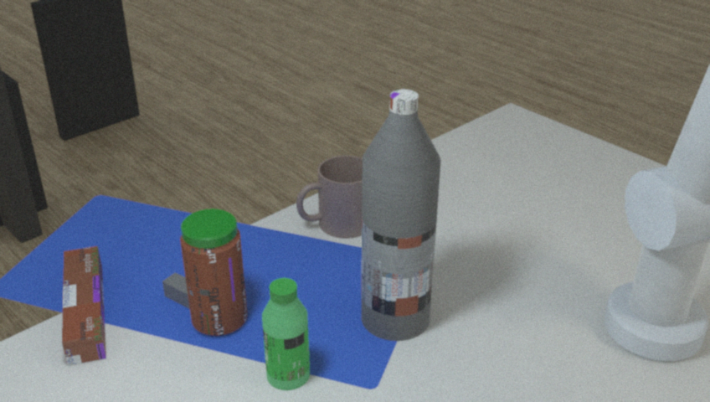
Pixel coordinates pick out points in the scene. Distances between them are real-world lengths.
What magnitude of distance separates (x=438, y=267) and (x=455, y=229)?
9.8 cm

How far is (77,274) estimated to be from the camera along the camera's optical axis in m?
1.042

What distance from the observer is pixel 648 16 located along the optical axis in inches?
167.13

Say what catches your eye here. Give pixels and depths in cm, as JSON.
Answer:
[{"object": "bottle", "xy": [398, 224], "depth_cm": 89.8}, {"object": "mug", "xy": [336, 197], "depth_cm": 114.0}]

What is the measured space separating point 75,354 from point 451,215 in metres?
0.575

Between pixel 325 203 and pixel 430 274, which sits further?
pixel 325 203

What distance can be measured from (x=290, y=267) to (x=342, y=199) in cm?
12.1

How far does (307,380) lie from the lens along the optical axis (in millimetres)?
934

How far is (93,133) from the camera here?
3.118 m

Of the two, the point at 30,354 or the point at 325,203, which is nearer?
the point at 30,354

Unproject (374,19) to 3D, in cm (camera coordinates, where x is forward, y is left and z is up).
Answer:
(419.1, -10.2, 94.4)

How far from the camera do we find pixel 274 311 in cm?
87.2

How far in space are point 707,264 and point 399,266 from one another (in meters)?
0.483

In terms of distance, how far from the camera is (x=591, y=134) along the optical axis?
3123 millimetres

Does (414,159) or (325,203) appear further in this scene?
(325,203)

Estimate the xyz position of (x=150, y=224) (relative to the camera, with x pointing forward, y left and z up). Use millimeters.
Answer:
(1204, 306, -36)

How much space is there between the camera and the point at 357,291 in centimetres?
107.4

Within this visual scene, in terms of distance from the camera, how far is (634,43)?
12.848 ft
